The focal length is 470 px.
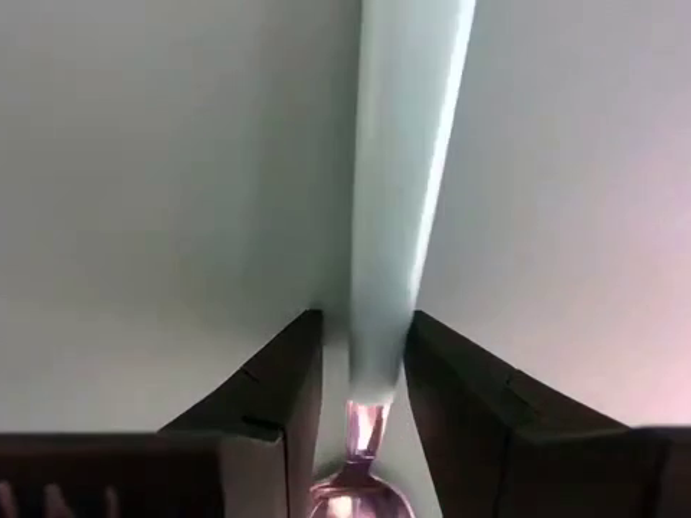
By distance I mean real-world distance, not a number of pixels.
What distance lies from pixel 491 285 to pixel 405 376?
1.14 inches

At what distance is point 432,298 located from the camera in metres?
0.10

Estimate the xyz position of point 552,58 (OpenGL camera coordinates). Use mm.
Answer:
(38, 37, -87)

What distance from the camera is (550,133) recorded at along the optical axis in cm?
9.2

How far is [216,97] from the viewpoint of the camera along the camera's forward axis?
0.08 m

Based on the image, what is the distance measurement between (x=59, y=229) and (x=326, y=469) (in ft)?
0.26

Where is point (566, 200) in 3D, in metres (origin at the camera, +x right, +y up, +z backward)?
(0.045, 0.012, -0.097)

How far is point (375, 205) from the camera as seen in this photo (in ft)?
0.29

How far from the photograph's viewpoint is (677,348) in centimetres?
11.4

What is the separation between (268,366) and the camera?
76 millimetres

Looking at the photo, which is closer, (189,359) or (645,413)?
(189,359)

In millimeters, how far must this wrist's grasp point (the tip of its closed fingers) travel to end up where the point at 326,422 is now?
23

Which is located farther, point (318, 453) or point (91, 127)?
point (318, 453)

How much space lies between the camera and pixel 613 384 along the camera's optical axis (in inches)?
4.53

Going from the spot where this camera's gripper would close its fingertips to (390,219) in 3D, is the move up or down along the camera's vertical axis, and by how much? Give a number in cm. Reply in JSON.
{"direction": "up", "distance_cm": 2.6}

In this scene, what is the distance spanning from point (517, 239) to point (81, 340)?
0.298 feet

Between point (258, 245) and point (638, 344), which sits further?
point (638, 344)

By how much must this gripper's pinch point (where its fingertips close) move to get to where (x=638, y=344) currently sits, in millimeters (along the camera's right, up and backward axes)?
(62, -2, -2)

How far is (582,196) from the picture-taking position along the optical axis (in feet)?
0.32

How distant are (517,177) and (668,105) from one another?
0.03 metres

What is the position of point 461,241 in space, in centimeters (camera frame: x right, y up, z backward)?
(2.4, 0.4, -9.7)

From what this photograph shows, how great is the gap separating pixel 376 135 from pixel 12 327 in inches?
3.11

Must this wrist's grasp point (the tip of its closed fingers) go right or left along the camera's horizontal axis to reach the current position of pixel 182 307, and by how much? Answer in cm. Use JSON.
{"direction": "left", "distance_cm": 3.9}

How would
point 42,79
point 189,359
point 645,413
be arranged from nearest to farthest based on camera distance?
1. point 42,79
2. point 189,359
3. point 645,413

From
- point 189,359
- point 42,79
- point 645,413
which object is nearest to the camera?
point 42,79

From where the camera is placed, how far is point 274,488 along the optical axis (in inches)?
2.02

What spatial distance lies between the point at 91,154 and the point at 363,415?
7.9 cm
